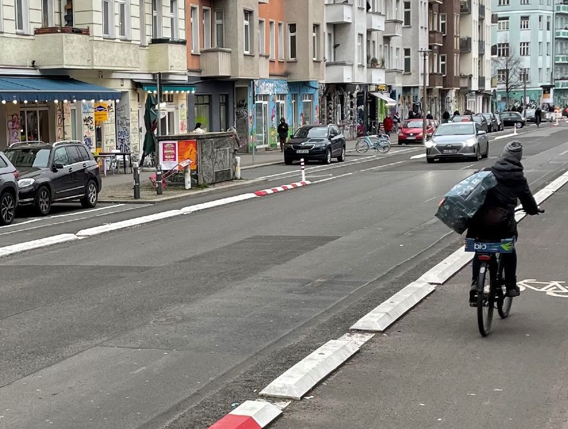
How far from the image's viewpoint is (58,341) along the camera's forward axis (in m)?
11.1

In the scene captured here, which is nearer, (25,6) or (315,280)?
(315,280)

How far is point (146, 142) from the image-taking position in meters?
44.3

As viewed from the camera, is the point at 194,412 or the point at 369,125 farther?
the point at 369,125

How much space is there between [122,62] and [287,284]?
28040 millimetres

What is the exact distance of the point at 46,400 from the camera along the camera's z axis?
8.81 m

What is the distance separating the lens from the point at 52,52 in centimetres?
3822

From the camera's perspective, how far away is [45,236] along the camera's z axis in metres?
21.4

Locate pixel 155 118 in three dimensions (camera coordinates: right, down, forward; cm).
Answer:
(-469, -347, 4293)

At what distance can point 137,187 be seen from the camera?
99.4ft

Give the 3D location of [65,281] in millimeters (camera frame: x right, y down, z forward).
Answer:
(-2882, 874, 15371)

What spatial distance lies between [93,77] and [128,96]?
13.1 ft

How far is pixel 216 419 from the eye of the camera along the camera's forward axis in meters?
8.32

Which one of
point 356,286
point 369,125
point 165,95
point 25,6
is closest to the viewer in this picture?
point 356,286

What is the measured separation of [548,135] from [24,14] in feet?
146

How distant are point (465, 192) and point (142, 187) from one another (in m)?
24.4

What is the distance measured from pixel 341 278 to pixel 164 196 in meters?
16.5

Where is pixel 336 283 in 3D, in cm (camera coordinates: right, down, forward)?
(67, 88, 1514)

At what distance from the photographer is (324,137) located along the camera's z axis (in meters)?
49.1

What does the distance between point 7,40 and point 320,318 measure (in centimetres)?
2668

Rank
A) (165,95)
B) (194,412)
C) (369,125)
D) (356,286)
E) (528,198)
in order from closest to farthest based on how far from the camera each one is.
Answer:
(194,412), (528,198), (356,286), (165,95), (369,125)

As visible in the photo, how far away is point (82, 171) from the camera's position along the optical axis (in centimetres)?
2834

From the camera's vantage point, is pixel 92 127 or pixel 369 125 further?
pixel 369 125
